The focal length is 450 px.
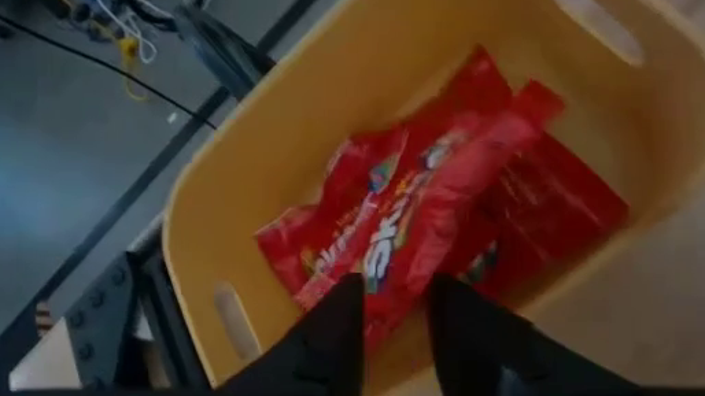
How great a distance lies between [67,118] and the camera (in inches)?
78.44

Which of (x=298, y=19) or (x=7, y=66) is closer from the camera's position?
(x=298, y=19)

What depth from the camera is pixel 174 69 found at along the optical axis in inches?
65.79

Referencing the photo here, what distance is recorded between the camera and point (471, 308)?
8.2cm

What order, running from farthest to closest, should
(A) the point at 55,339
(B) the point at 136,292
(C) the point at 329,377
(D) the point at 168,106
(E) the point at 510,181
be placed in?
(D) the point at 168,106, (A) the point at 55,339, (B) the point at 136,292, (E) the point at 510,181, (C) the point at 329,377

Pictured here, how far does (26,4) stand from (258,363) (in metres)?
3.127

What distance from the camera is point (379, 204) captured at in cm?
15.3

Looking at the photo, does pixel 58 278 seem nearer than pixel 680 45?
No

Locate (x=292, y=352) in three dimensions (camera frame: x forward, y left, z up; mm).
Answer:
(66, 9, -23)

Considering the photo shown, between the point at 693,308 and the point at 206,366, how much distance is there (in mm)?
150

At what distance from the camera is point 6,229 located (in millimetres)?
2080

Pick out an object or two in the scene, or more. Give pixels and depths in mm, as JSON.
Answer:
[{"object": "red candy packet", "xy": [421, 206], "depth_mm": 124}]

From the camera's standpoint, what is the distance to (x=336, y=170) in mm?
177

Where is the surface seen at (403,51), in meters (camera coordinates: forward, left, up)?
(0.160, -0.018, 0.052)

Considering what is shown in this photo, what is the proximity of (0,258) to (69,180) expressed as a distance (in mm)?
597

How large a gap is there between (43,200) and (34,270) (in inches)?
12.32

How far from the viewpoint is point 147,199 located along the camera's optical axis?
1.590m

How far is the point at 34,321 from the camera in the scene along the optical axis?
180.5 centimetres
